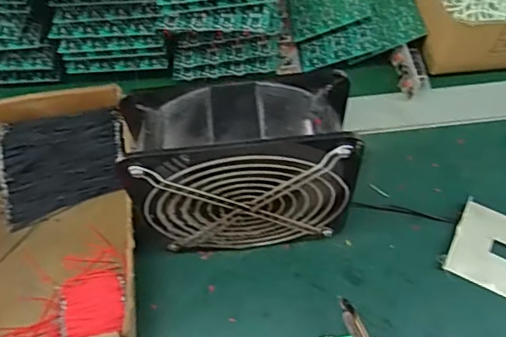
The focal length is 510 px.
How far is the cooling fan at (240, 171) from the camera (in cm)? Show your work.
Edges: (120, 160), (362, 160)
Actual size ≈ 17.6 cm
Size in the image = 362 - 120 = 242 px
Depth = focal length × actual size / size in the image = 510 × 17.6 / 242 = 37.1 cm
